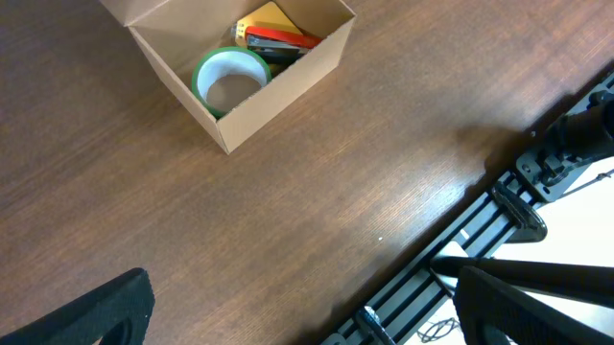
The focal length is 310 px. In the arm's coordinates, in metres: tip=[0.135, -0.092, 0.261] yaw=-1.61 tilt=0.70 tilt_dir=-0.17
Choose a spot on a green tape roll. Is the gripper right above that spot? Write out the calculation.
Green tape roll: pixel (233, 60)
Going straight down, the gripper lands at: (280, 257)
Gap right in the image ≈ -0.063 m
Gap up in the image ≈ 0.229 m
Image right, in the arm's axes = (cos(yaw), sin(yaw)) = (cos(-1.61), sin(-1.61)) = (-0.039, -0.999)
Image up, in the arm's axes = (-sin(yaw), cos(yaw)) = (0.999, -0.039)
Move = gap right × image right + gap up × image up = -0.063 × (-0.039, -0.999) + 0.229 × (0.999, -0.039) = (0.231, 0.054) m
Target = tip + move = (0.135, -0.092) + (0.231, 0.054) = (0.366, -0.038) m
Distance to move = √(0.231² + 0.054²) = 0.237 m
Lined up (within 0.02 m)? 0.237 ≥ 0.02, so no
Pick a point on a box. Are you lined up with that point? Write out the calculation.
Box: pixel (179, 28)
Going straight down, the gripper lands at: (280, 257)
Gap right in the image ≈ -0.122 m
Gap up in the image ≈ 0.249 m
Image right, in the arm's axes = (cos(yaw), sin(yaw)) = (cos(-1.61), sin(-1.61)) = (-0.039, -0.999)
Image up, in the arm's axes = (-sin(yaw), cos(yaw)) = (0.999, -0.039)
Move = gap right × image right + gap up × image up = -0.122 × (-0.039, -0.999) + 0.249 × (0.999, -0.039) = (0.254, 0.112) m
Target = tip + move = (0.135, -0.092) + (0.254, 0.112) = (0.389, 0.020) m
Distance to move = √(0.254² + 0.112²) = 0.278 m
Lined up (within 0.02 m)? 0.278 ≥ 0.02, so no
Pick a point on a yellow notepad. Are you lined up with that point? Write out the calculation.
Yellow notepad: pixel (267, 17)
Going straight down, the gripper lands at: (280, 257)
Gap right in the image ≈ -0.027 m
Gap up in the image ≈ 0.308 m
Image right, in the arm's axes = (cos(yaw), sin(yaw)) = (cos(-1.61), sin(-1.61)) = (-0.039, -0.999)
Image up, in the arm's axes = (-sin(yaw), cos(yaw)) = (0.999, -0.039)
Move = gap right × image right + gap up × image up = -0.027 × (-0.039, -0.999) + 0.308 × (0.999, -0.039) = (0.309, 0.015) m
Target = tip + move = (0.135, -0.092) + (0.309, 0.015) = (0.444, -0.077) m
Distance to move = √(0.309² + 0.015²) = 0.309 m
Lined up (within 0.02 m)? 0.309 ≥ 0.02, so no
